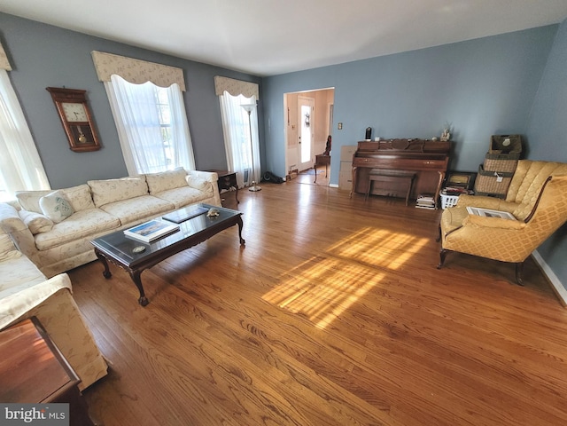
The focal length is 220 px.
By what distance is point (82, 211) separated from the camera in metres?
2.74

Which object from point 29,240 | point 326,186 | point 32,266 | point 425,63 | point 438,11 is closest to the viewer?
point 32,266

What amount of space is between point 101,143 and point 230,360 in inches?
132

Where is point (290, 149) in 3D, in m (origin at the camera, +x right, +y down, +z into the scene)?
(0.18, -1.71, 6.02)

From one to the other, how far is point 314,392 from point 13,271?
221cm

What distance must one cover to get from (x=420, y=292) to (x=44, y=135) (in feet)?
14.4

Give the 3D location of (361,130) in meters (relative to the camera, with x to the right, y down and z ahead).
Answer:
(1.59, -1.68, 4.56)

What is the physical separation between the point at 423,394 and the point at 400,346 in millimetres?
281

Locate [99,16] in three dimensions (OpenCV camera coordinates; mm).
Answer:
(-1968, -2100, 2385)

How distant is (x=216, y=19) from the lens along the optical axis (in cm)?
251

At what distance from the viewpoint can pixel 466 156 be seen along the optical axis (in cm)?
374

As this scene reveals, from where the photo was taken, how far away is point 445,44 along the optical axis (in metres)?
3.49

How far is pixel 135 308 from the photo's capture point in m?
1.83

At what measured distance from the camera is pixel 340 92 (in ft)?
14.9

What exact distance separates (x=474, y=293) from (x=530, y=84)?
3343 mm

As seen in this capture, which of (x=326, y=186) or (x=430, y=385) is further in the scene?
(x=326, y=186)

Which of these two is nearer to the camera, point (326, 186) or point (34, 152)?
point (34, 152)

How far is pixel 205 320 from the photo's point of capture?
170 cm

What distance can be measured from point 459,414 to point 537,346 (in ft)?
2.70

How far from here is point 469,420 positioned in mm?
1095

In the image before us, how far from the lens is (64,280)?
1.14 m

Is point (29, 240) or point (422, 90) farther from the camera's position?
point (422, 90)

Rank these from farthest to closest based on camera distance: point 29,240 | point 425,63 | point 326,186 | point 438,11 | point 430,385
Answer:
1. point 326,186
2. point 425,63
3. point 438,11
4. point 29,240
5. point 430,385
